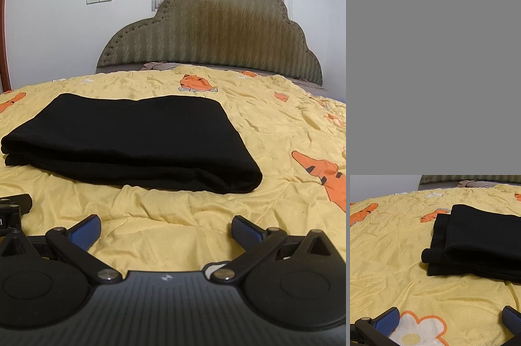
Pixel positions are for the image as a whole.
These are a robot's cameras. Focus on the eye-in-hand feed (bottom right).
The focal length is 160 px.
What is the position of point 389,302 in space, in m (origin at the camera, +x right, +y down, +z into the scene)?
(-0.048, 0.042, 0.155)

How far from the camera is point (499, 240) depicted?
181 mm

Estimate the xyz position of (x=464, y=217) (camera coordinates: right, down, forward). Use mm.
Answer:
(44, -68, 240)

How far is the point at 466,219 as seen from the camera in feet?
0.770

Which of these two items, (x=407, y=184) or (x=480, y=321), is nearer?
(x=480, y=321)

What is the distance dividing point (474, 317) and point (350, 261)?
7.82 inches

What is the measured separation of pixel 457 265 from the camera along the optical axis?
179 millimetres

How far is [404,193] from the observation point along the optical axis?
67.0cm

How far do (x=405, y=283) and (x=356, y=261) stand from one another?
103mm

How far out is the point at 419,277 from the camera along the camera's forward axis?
184 mm

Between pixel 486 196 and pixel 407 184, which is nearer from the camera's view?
pixel 486 196

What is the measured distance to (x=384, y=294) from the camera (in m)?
0.165

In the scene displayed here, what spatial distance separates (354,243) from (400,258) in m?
0.130

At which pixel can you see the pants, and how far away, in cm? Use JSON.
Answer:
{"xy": [517, 247], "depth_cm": 16.6}

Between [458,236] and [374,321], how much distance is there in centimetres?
12.8

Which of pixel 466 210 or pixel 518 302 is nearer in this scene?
pixel 518 302

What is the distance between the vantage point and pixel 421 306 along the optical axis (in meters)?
0.149

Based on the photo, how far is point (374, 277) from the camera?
190 millimetres

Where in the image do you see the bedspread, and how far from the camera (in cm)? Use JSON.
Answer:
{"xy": [357, 260], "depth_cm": 22.5}
